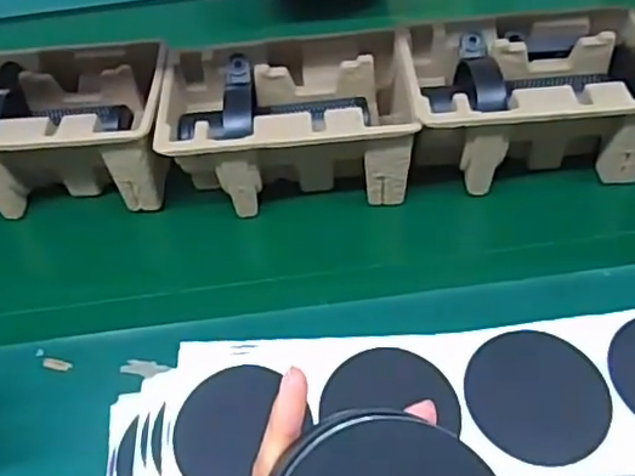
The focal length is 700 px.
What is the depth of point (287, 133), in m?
0.607
